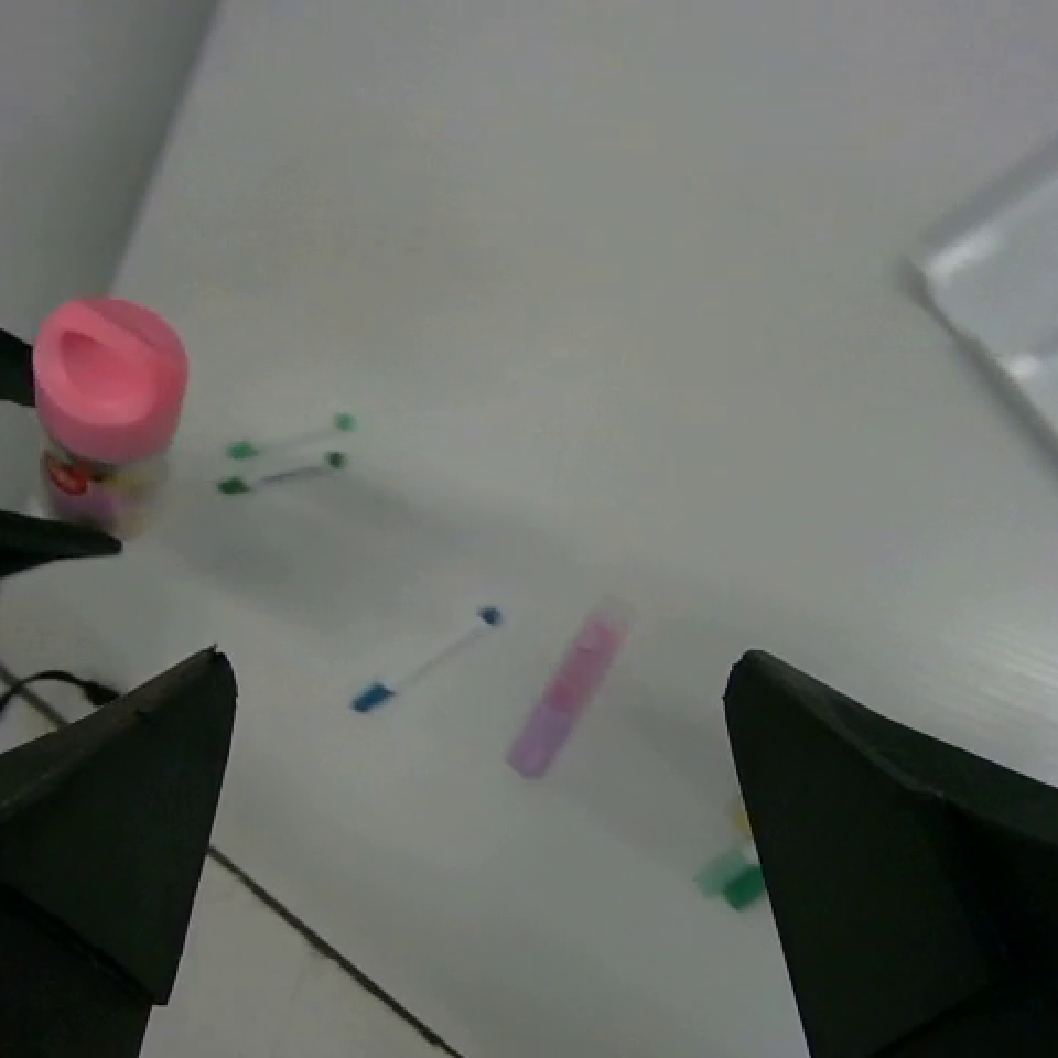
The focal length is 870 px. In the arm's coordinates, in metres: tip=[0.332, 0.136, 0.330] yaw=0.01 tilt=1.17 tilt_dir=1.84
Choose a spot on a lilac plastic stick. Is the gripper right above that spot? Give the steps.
Lilac plastic stick: pixel (591, 655)
Spot straight below the gripper: (838, 718)
Gap right in the picture ≈ -0.131 m
Gap up in the picture ≈ 0.038 m
Picture right, in the arm's axes = (cos(yaw), sin(yaw)) = (cos(0.01), sin(0.01)) = (1.000, 0.010)
Picture up, in the arm's axes = (-sin(yaw), cos(yaw)) = (-0.010, 1.000)
Move = gap right × picture right + gap up × picture up = -0.131 × (1.000, 0.010) + 0.038 × (-0.010, 1.000) = (-0.131, 0.037) m
Goal = tip + move = (0.332, 0.136) + (-0.131, 0.037) = (0.201, 0.173) m
Distance to move = √((-0.131)² + 0.037²) = 0.136 m
Lined up (within 0.02 m)? 0.136 ≥ 0.02, so no
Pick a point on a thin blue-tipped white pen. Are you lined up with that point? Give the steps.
Thin blue-tipped white pen: pixel (488, 618)
Spot straight below the gripper: (838, 718)
Gap right in the picture ≈ -0.204 m
Gap up in the picture ≈ 0.067 m
Picture right, in the arm's axes = (cos(yaw), sin(yaw)) = (cos(0.01), sin(0.01)) = (1.000, 0.010)
Picture up, in the arm's axes = (-sin(yaw), cos(yaw)) = (-0.010, 1.000)
Move = gap right × picture right + gap up × picture up = -0.204 × (1.000, 0.010) + 0.067 × (-0.010, 1.000) = (-0.205, 0.065) m
Goal = tip + move = (0.332, 0.136) + (-0.205, 0.065) = (0.127, 0.201) m
Distance to move = √((-0.205)² + 0.065²) = 0.215 m
Lined up (within 0.02 m)? 0.215 ≥ 0.02, so no
